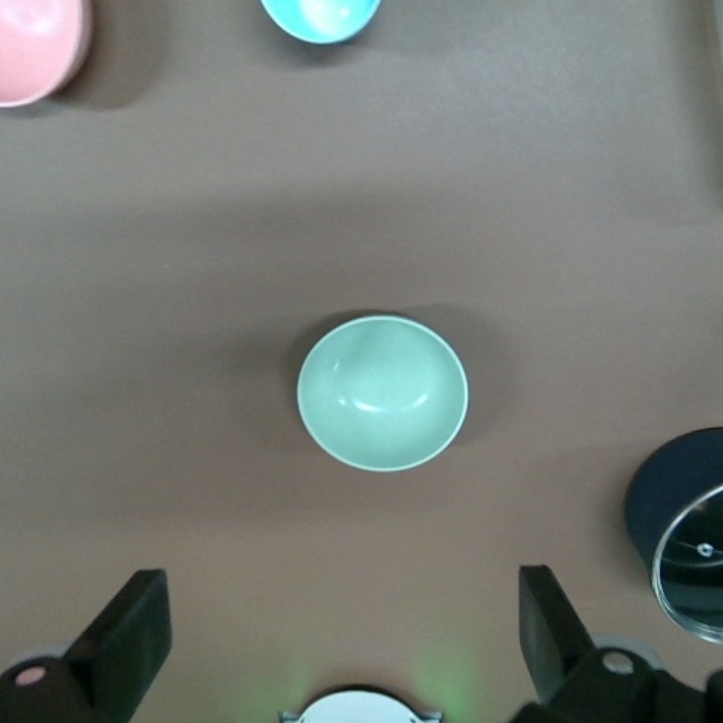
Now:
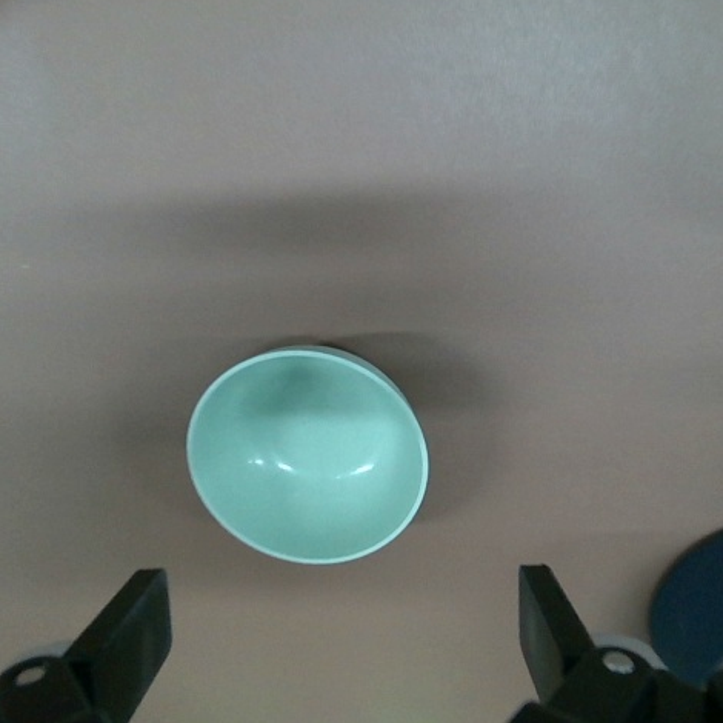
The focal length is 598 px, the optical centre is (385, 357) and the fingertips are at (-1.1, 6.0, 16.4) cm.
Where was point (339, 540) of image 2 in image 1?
[404, 453]
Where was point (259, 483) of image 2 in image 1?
[344, 419]
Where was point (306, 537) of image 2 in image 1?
[380, 453]
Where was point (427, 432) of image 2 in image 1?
[466, 370]
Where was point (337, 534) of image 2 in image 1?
[402, 450]
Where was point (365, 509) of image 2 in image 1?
[421, 431]
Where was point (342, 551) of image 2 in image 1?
[408, 460]
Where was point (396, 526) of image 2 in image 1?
[444, 441]
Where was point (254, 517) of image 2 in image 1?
[342, 442]
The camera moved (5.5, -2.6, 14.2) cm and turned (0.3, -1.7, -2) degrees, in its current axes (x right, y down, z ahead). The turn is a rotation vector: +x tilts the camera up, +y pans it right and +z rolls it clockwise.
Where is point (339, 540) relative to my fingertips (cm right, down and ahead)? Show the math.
Match in image 1: (404, 453)
Lens distortion: small
Without the rotation = (404, 453) rotated by (-0.3, 1.7, 2) degrees = (418, 457)
Parallax in y = 457 - 540 = -83 px
Pixels from centre = 457 - 357 = 100 px
Depth = (focal length × move down - pixels from centre × move ahead) / parallax = (598 × (-2.6) - 100 × 14.2) / (-83) = (-1554.8 - 1420) / (-83) = -2974.8 / (-83) = 35.8 cm
Right of the camera = (x - centre x) × depth / focal length = (339 - 385) × 35.8 / 598 = -2.8 cm
Down from the camera = (y - centre y) × depth / focal length = (540 - 357) × 35.8 / 598 = 11.0 cm
Offset = (right, down, depth) - fingertips = (-2.8, 11.0, 35.8) - (-1.1, 6.0, 16.4) = (-1.7, 5.0, 19.4) cm
Would closing now pinch that exact spot? no
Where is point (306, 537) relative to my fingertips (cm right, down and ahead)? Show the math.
Match in image 1: (380, 453)
Lens distortion: small
Without the rotation = (380, 453) rotated by (-0.3, 1.7, 2) degrees = (394, 456)
Parallax in x = 394 - 306 = 88 px
Pixels from centre = 394 - 385 = 9 px
Depth = (focal length × move right - pixels from centre × move ahead) / parallax = (598 × 5.5 - 9 × 14.2) / 88 = (3289 - 127.8) / 88 = 3161.2 / 88 = 35.9 cm
Right of the camera = (x - centre x) × depth / focal length = (306 - 385) × 35.9 / 598 = -4.7 cm
Down from the camera = (y - centre y) × depth / focal length = (537 - 357) × 35.9 / 598 = 10.8 cm
Offset = (right, down, depth) - fingertips = (-4.7, 10.8, 35.9) - (-1.1, 6.0, 16.4) = (-3.6, 4.8, 19.5) cm
Would closing now pinch that exact spot? no
